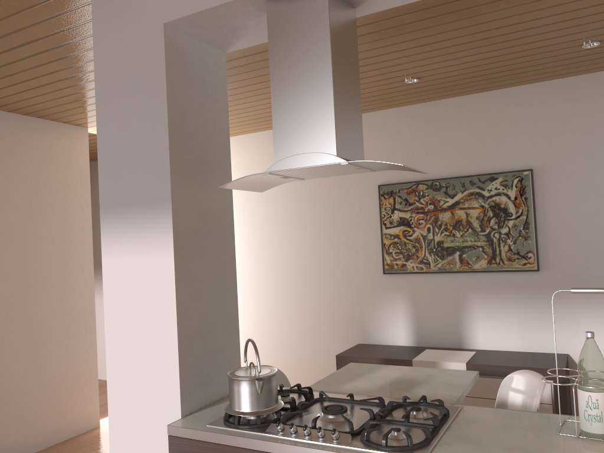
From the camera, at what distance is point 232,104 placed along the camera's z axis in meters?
4.26

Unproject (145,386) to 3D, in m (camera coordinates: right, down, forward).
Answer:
(-0.62, 0.64, 2.08)

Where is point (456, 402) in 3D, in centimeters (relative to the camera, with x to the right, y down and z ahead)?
(73, 84, 249)

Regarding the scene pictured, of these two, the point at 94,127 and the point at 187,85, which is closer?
the point at 187,85

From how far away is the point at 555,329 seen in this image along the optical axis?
4021 mm

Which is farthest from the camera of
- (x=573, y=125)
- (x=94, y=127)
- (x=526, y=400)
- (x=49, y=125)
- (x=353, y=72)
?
(x=94, y=127)

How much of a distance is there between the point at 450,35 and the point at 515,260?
196 cm

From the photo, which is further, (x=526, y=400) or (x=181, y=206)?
(x=526, y=400)

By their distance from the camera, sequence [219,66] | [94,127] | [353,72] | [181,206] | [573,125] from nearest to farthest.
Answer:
[353,72] → [181,206] → [219,66] → [573,125] → [94,127]

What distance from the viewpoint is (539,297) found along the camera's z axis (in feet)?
13.4

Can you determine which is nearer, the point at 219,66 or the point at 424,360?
the point at 219,66

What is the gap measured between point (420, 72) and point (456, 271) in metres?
1.68

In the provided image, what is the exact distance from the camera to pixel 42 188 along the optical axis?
4.35m

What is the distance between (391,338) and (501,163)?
177 centimetres

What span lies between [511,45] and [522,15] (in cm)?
47

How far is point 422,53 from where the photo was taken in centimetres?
330

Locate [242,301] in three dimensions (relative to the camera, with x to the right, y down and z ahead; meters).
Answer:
(-0.62, 0.78, 5.43)

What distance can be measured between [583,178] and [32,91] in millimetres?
4041

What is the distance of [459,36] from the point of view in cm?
305

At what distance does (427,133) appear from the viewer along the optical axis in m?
4.50

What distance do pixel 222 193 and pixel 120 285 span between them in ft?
1.87

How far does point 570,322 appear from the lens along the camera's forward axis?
398 centimetres

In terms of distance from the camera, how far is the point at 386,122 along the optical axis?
15.4 feet
